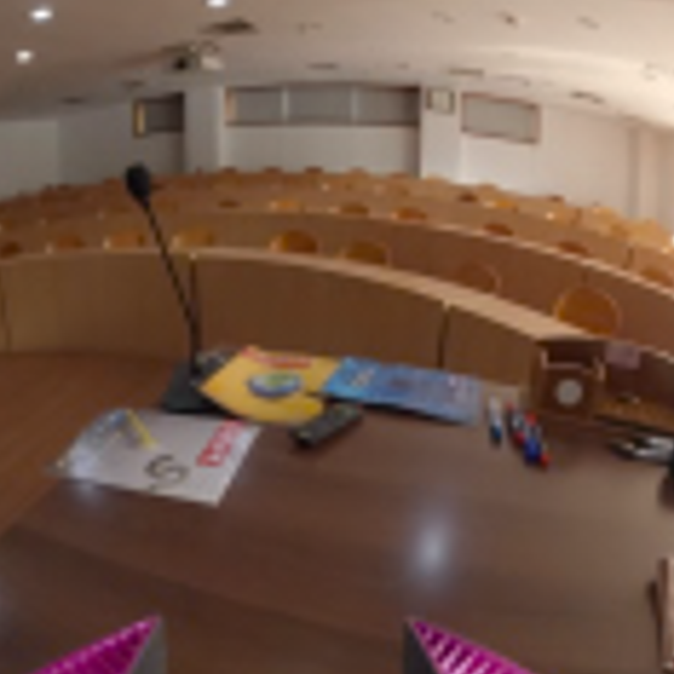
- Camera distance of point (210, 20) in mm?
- About 3020 millimeters from the camera.
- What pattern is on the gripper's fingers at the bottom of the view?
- They have a row of parallel ridges or stripes.
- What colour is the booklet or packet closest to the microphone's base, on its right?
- Mostly yellow
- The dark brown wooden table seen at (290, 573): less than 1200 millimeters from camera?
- Yes
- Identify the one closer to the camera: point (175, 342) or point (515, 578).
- Point (515, 578).
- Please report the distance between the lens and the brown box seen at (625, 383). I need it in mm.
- Estimated at 897 millimeters.
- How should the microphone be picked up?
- Lift it by its base rather than by the thin neck, which could bend.
